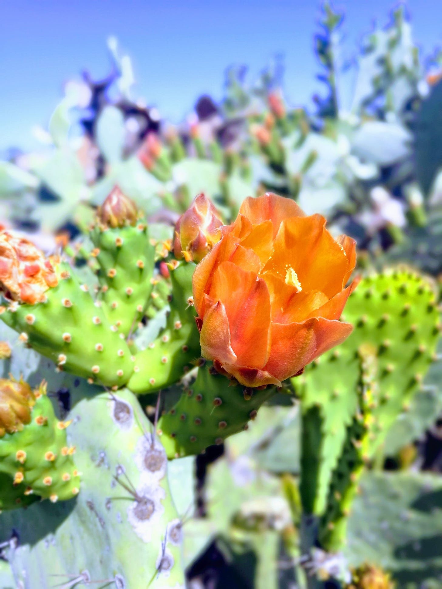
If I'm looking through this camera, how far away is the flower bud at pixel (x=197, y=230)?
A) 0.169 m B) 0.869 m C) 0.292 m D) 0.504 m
C
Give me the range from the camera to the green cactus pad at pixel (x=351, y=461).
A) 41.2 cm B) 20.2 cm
A
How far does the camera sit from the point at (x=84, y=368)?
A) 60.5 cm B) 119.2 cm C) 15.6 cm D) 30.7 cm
D
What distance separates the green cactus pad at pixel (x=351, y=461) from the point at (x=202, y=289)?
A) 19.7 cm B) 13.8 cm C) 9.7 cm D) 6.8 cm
A
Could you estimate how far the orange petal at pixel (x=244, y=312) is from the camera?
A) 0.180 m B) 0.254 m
B
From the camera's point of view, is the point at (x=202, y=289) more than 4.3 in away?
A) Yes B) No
A
